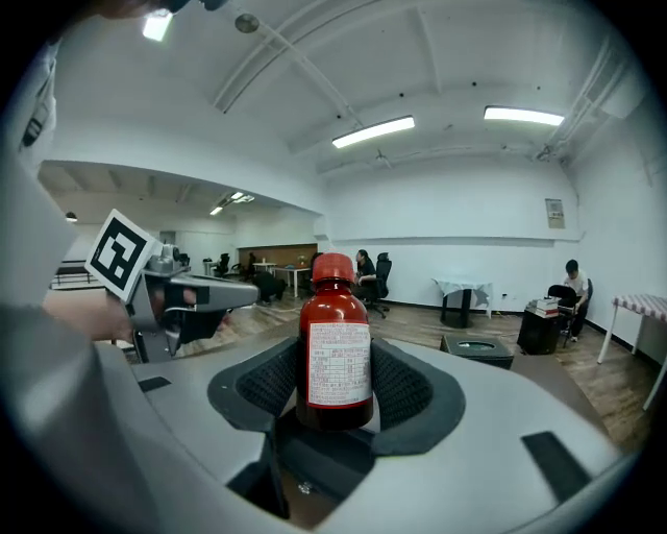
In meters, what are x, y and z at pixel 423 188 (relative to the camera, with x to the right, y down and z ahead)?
(1.869, -1.560, 2.902)

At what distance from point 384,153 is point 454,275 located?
9.665 feet

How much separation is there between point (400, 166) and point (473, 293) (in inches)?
121.77

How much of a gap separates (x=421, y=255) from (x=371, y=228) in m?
1.277

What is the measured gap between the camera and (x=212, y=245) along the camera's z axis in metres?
6.427

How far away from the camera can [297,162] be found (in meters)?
3.180

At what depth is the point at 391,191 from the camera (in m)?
3.288

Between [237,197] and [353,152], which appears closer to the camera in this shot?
[353,152]

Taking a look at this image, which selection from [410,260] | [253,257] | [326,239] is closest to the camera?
[410,260]

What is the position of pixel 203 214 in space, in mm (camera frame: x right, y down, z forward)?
(-6120, -2236, 5963)

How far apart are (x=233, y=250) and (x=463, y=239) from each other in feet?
29.566

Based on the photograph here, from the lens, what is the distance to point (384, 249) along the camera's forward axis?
139.74 inches

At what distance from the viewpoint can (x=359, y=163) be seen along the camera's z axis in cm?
326.7

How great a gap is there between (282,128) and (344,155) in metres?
1.474

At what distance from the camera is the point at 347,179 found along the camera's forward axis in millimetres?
3842

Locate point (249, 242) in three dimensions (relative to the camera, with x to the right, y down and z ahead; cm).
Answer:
(-391.9, -90.7, 671.7)

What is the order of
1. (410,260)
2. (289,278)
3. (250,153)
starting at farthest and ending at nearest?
1. (289,278)
2. (410,260)
3. (250,153)

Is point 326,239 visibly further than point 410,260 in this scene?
Yes

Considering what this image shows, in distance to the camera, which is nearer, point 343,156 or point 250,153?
point 250,153

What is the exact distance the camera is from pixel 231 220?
279.45 inches

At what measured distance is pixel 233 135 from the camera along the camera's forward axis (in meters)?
1.907

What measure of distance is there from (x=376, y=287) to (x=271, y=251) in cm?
458.6

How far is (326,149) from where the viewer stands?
10.096 feet
